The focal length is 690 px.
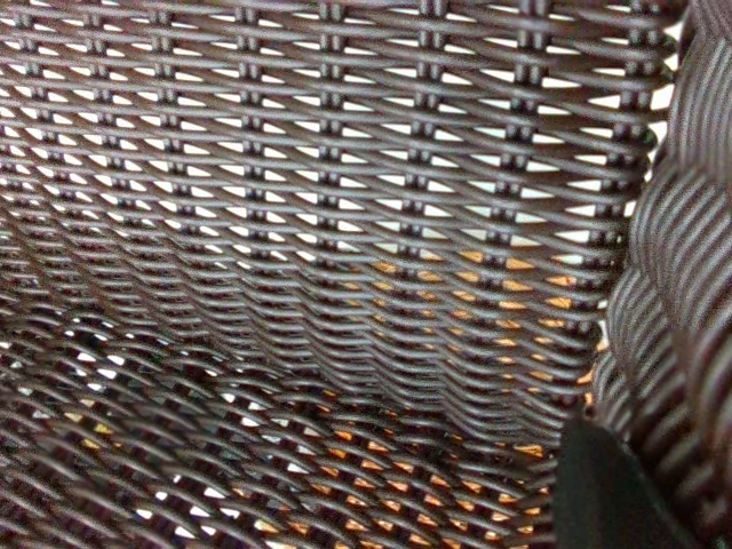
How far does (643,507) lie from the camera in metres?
0.095

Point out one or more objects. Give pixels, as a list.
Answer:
- dark weave (344,229)
